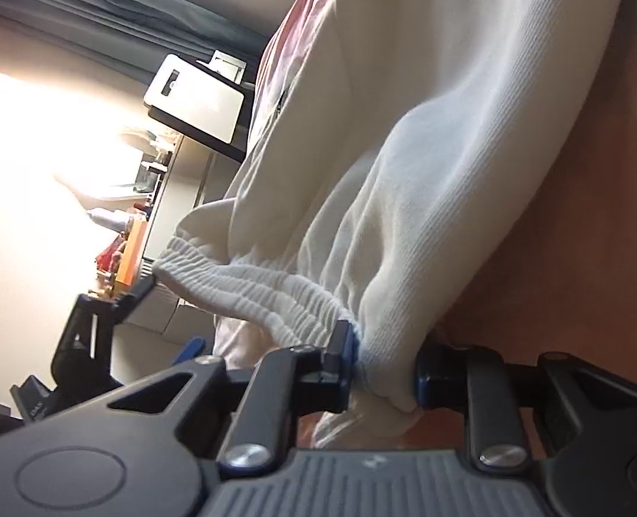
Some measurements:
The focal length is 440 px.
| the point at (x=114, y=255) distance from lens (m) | 1.35 |
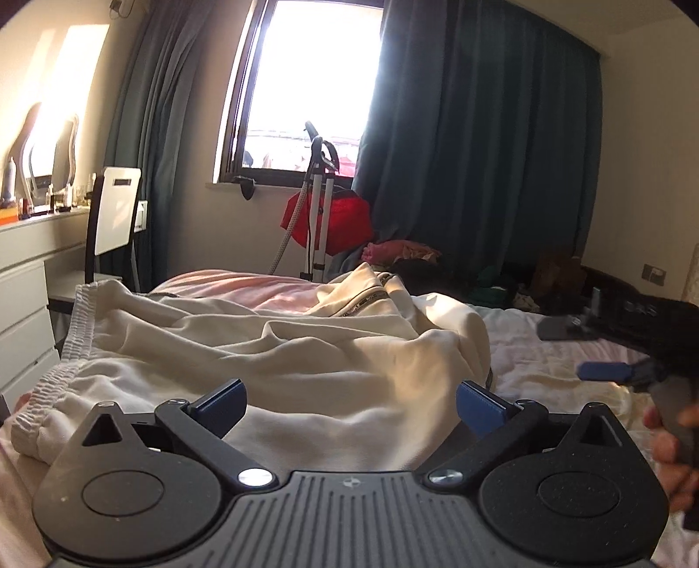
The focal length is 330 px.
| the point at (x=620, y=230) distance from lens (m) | 1.46 |
